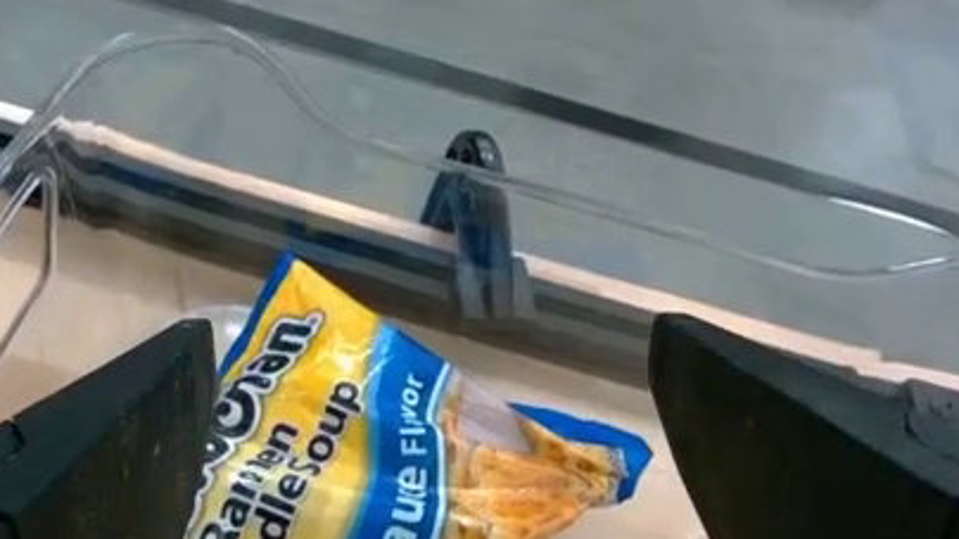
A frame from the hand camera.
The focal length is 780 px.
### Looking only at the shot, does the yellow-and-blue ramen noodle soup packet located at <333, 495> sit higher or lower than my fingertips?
lower

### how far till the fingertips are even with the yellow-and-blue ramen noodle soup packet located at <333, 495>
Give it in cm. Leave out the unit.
4.8

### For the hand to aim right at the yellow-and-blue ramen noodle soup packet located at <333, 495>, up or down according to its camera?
down

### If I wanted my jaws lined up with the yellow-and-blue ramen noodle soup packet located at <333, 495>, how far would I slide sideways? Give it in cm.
left 2.0

